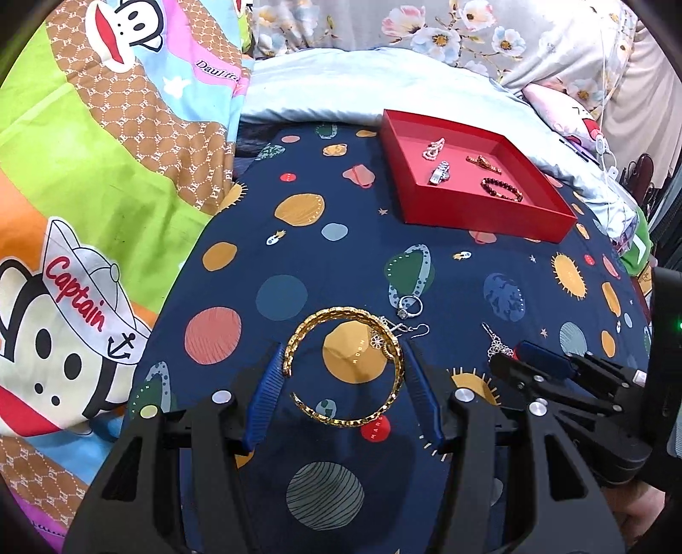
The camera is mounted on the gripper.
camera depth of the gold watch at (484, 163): 35.6 cm
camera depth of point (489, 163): 37.6 cm
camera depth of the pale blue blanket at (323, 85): 45.3 cm
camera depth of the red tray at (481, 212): 23.9 cm
